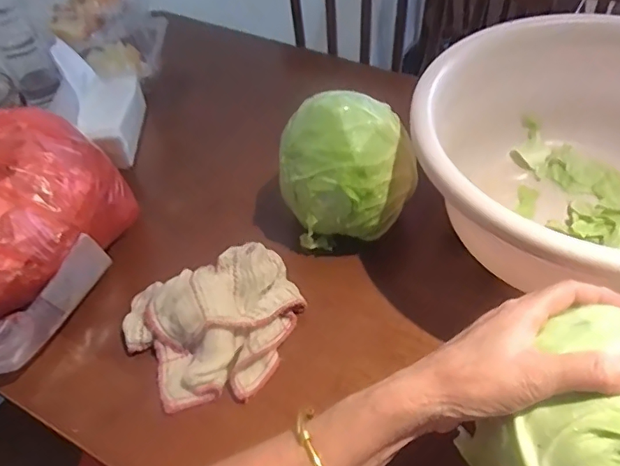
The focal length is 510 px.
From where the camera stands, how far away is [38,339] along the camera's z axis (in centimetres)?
45.1

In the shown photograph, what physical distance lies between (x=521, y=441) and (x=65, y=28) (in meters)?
0.65

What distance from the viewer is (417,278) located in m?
0.56

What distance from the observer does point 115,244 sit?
1.792 ft

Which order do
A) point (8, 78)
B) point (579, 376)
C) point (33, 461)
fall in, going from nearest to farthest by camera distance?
point (579, 376)
point (8, 78)
point (33, 461)

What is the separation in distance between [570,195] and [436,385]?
36.8 cm

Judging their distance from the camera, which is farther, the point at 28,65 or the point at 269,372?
the point at 28,65

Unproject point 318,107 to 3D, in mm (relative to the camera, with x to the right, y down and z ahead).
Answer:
(10, -107, 461)

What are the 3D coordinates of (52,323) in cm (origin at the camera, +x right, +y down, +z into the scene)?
(-22.5, 8.2, 45.7)

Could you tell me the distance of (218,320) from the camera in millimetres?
419

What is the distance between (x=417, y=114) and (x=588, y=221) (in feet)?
0.68

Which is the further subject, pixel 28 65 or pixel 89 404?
pixel 28 65

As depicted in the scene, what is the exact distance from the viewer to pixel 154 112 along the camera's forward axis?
0.75 meters

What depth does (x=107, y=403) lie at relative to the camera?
424 millimetres

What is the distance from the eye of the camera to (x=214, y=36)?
2.572 feet

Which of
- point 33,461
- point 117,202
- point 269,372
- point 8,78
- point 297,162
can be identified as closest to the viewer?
point 269,372

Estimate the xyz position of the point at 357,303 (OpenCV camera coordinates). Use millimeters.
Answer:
(45, 68, 468)

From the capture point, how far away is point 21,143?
0.46 m

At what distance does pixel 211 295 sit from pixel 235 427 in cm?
11.0

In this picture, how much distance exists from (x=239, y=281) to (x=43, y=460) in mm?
504

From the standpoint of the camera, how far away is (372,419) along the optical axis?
265 millimetres

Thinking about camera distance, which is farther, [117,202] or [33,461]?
[33,461]

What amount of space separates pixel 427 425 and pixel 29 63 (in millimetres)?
655
